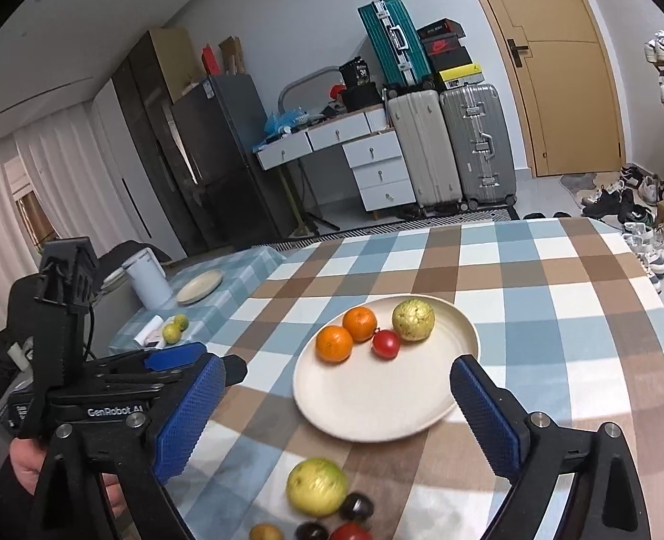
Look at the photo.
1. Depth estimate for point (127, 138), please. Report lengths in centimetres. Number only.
241.1
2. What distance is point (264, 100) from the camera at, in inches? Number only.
88.1
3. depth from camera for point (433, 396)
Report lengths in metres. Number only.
0.247
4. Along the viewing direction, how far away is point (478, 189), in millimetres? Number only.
1562
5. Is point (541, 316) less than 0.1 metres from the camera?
Nope
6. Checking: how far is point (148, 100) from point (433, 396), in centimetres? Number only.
317.5
